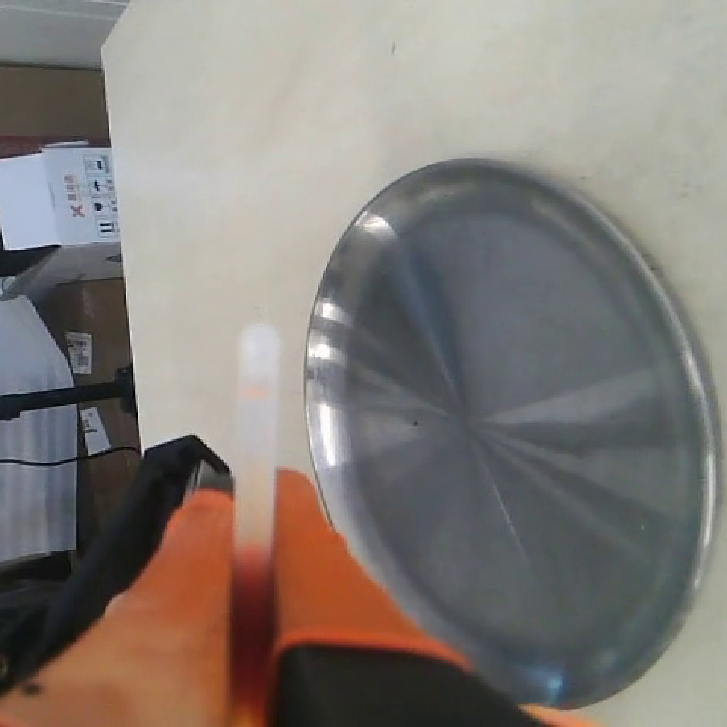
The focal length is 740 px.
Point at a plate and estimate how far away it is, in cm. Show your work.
Location: (515, 439)
Edge pixels: (348, 227), (683, 618)
Span in the image = sqrt((683 - 348)^2 + (618 - 227)^2) = 515 px
True span: about 24.9 cm
Distance from the camera = focal length * true span / span in the image = 740 * 24.9 / 515 = 35.8 cm
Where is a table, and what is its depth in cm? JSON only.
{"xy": [227, 167], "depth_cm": 60.1}
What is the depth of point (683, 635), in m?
0.29
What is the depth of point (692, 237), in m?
0.27
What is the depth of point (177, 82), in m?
0.68
